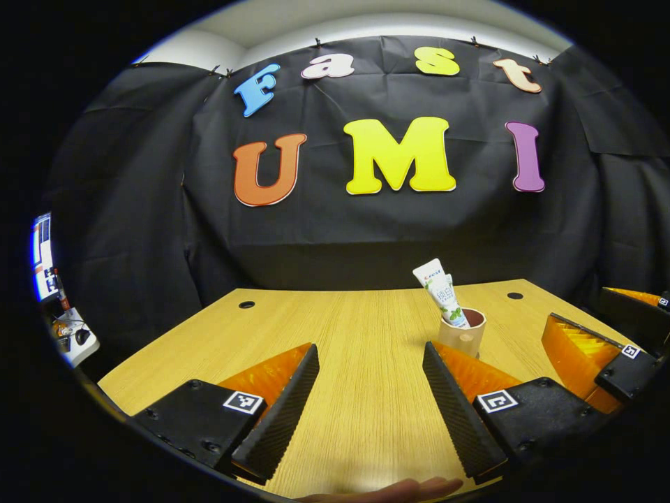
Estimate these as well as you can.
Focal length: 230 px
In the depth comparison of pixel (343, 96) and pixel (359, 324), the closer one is pixel (359, 324).
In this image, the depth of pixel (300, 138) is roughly 57.8 cm.
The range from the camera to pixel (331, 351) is 36.5 cm.
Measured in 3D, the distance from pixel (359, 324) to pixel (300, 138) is 58.6 cm.
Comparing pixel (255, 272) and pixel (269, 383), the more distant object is pixel (255, 272).
